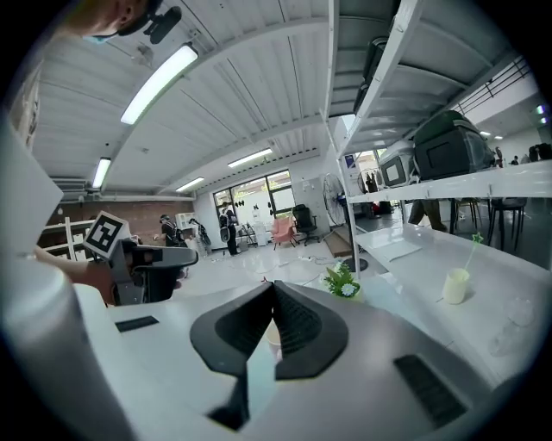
* **sensor-to-spot at pixel (291, 236) distance:** 360 centimetres
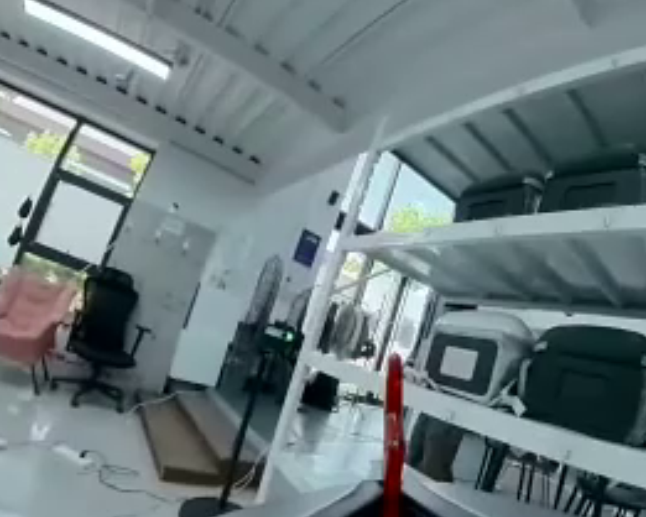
* **sensor-to-spot at pixel (137, 441) distance:** 238 centimetres
